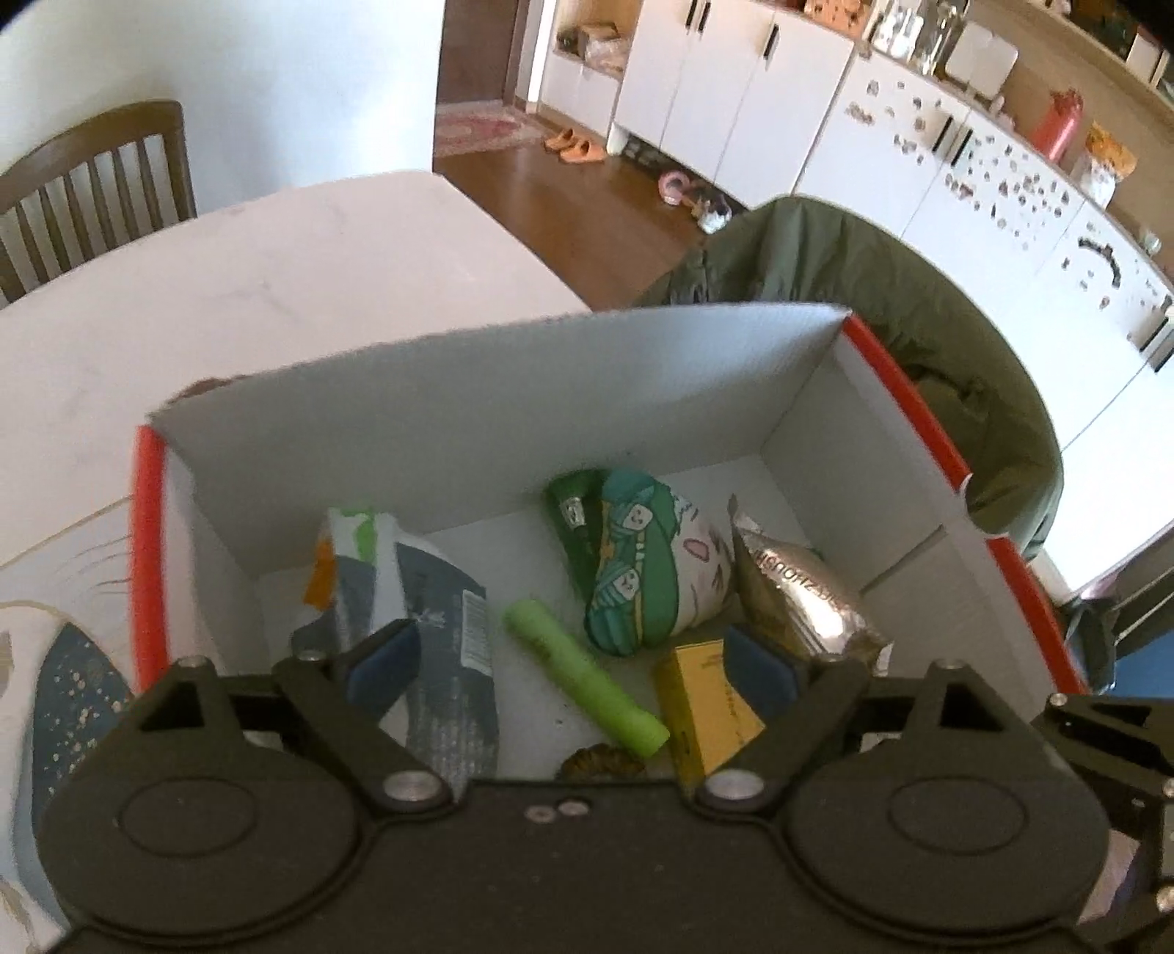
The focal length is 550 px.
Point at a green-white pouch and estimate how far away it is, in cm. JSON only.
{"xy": [646, 566], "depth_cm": 20.8}
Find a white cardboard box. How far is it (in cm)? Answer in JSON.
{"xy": [469, 412], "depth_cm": 18.9}
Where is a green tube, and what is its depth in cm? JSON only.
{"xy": [583, 679], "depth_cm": 20.7}
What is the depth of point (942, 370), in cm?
45.7
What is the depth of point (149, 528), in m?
0.113
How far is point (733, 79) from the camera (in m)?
1.476
